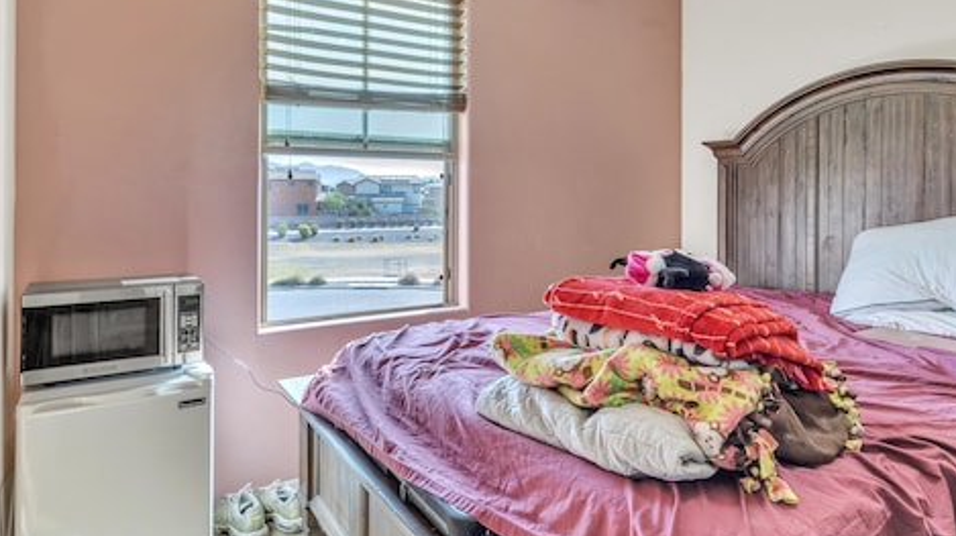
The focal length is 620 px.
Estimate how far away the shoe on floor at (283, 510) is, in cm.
236.9
